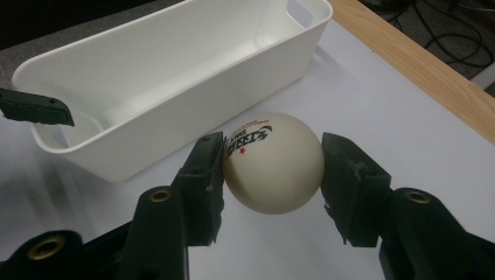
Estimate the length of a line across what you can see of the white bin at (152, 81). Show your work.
Actual span ≈ 25.5 cm
Opposite edges: (34, 135), (323, 27)
Span in pixels = √((323 - 34)² + (135 - 27)²) = 309 px
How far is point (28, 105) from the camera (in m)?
0.161
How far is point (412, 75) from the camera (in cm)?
36.9
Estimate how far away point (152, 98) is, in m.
0.305
